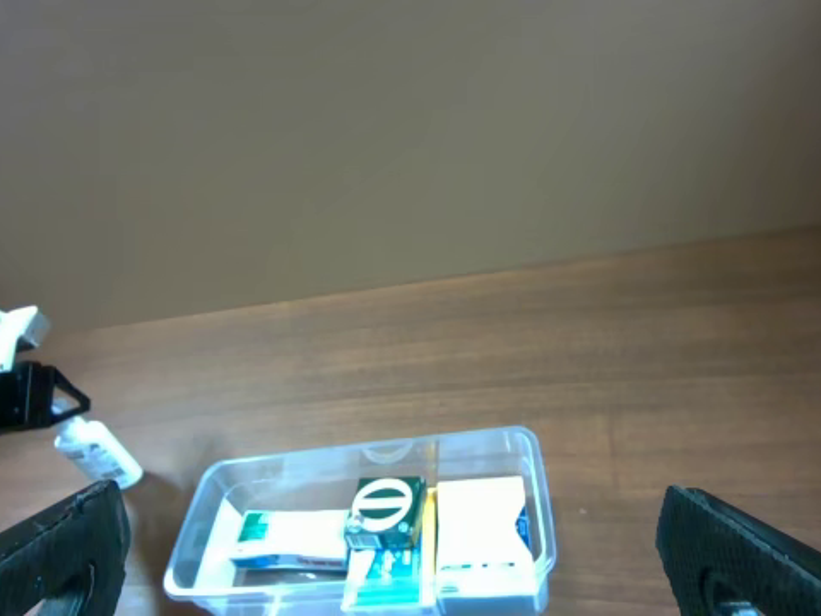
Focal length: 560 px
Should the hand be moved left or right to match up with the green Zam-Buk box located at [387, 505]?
left
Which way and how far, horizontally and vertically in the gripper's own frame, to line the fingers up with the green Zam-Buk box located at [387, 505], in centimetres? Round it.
left: 2 centimetres, then down: 30 centimetres
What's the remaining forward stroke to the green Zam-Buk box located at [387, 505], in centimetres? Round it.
around 30 centimetres
